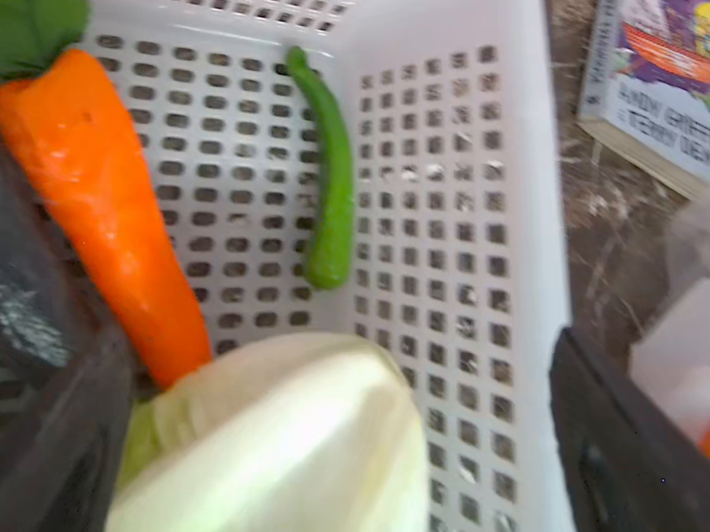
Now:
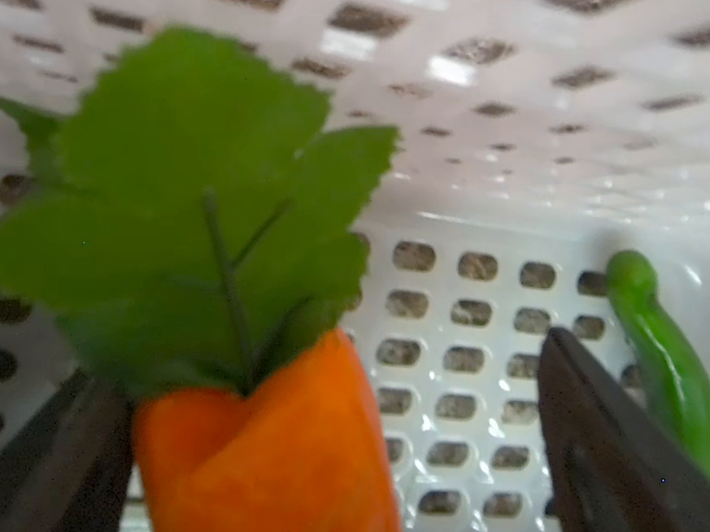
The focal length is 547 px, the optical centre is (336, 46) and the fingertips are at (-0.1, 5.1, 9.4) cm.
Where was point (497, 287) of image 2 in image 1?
[230, 69]
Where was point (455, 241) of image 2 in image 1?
[206, 47]
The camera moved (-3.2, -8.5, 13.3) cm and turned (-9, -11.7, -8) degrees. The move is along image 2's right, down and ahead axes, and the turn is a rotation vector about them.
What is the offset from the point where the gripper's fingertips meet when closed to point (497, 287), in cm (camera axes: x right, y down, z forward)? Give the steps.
Match in image 1: (230, 69)
Lens distortion: small
Corrected for the turn = (230, 69) rotated by (9, 11.7, 8) degrees = (346, -24)
Parallax in y = -24 - 287 = -311 px
Pixels from centre = -24 - 46 = -70 px
Depth = (focal length * move down - pixels from centre * move ahead) / parallax = (547 * (-8.5) - (-70) * 13.3) / (-311) = (-4649.5 - (-931)) / (-311) = -3718.5 / (-311) = 12.0 cm
Right of the camera: about 3.6 cm
Down from the camera: about 5.0 cm
Offset = (right, down, depth) - fingertips = (3.6, 5.0, 12.0) - (-0.1, 5.1, 9.4) = (3.7, -0.1, 2.6) cm
Would closing now pinch that exact spot? no
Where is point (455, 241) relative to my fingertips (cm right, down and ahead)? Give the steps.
Match in image 1: (206, 47)
Lens distortion: small
Corrected for the turn = (206, 47) rotated by (9, 11.7, 8) degrees = (326, -49)
Parallax in y = -49 - 241 = -290 px
Pixels from centre = -49 - 46 = -95 px
Depth = (focal length * move down - pixels from centre * move ahead) / parallax = (547 * (-8.5) - (-95) * 13.3) / (-290) = (-4649.5 - (-1263.5)) / (-290) = -3386 / (-290) = 11.7 cm
Right of the camera: about 2.6 cm
Down from the camera: about 3.9 cm
Offset = (right, down, depth) - fingertips = (2.6, 3.9, 11.7) - (-0.1, 5.1, 9.4) = (2.7, -1.2, 2.3) cm
Would closing now pinch that exact spot? no
